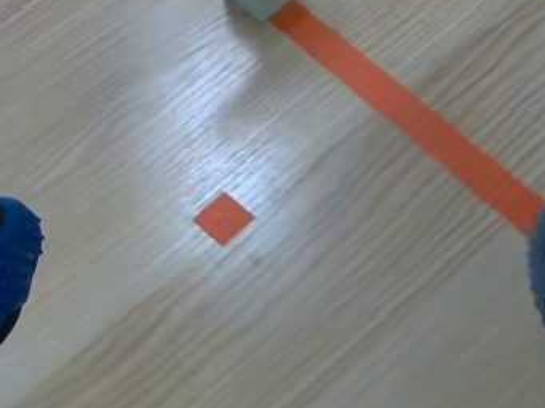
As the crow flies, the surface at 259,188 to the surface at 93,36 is 12.4 cm.
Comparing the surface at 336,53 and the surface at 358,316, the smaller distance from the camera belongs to the surface at 358,316.
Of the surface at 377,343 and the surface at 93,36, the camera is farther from the surface at 93,36.
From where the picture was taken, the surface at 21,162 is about 29.3 cm away.
